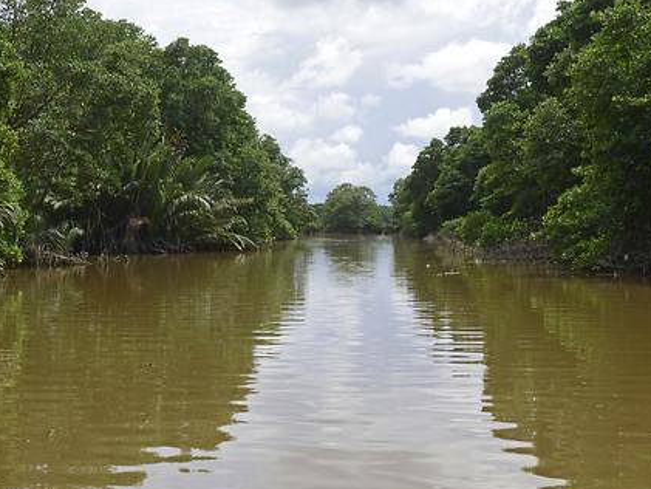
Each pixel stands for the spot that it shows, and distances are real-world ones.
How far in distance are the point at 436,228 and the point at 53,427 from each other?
6861 cm

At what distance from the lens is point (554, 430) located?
583cm

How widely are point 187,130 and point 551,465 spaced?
42.0 metres

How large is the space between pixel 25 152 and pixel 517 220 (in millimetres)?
16531

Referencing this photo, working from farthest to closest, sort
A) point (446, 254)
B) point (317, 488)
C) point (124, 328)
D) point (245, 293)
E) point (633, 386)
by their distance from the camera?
point (446, 254) > point (245, 293) > point (124, 328) > point (633, 386) > point (317, 488)

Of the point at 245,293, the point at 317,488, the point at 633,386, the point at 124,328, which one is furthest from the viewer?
the point at 245,293

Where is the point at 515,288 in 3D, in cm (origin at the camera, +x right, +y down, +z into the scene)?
(390, 89, 1874)

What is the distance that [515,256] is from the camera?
107ft

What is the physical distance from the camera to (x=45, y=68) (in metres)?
26.1

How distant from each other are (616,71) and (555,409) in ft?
52.5

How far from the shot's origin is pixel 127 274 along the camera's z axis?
24704 millimetres

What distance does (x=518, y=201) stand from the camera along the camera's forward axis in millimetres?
32258

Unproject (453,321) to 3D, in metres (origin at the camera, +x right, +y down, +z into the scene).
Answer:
(1.74, 1.02, 12.42)

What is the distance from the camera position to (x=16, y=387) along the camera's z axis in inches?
284

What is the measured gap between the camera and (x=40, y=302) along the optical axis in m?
15.4

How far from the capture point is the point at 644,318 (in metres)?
12.3

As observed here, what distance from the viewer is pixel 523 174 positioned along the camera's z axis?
30079mm

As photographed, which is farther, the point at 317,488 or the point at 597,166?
the point at 597,166

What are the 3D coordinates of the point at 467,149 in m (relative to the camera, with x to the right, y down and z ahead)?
(9.22, -6.18, 58.72)

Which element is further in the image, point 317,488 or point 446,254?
point 446,254

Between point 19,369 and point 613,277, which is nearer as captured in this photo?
point 19,369

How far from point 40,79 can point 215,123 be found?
1967cm

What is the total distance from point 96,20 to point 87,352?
22.9 m
